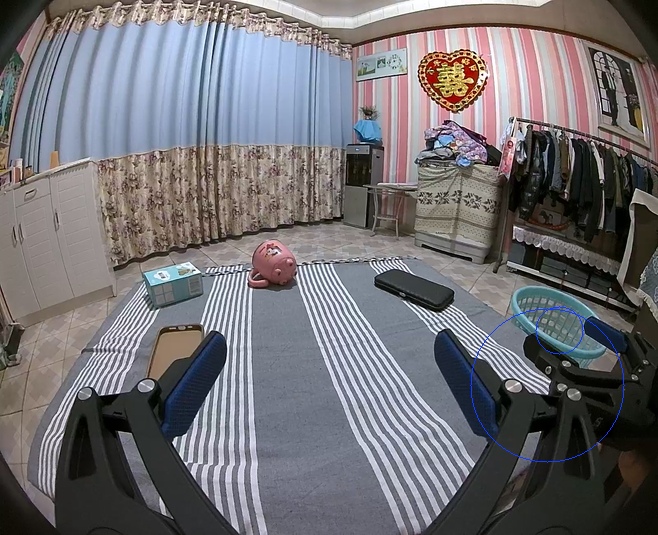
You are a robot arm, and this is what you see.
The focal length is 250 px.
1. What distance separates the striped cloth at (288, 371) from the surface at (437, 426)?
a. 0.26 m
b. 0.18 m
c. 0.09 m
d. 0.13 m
b
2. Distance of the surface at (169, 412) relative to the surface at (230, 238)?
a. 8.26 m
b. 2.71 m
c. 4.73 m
b
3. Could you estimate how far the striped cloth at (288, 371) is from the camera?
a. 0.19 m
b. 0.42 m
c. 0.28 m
c
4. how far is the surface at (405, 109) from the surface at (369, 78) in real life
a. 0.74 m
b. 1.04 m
a
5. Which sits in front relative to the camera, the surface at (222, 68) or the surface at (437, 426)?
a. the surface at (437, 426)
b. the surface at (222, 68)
a
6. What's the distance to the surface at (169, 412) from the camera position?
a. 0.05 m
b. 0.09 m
a
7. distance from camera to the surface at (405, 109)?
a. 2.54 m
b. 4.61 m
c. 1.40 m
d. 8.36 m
a
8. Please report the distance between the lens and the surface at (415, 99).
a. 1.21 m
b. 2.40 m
b
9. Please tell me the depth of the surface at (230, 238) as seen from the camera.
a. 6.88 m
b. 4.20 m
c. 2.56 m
c
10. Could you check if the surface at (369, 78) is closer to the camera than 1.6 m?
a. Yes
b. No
b
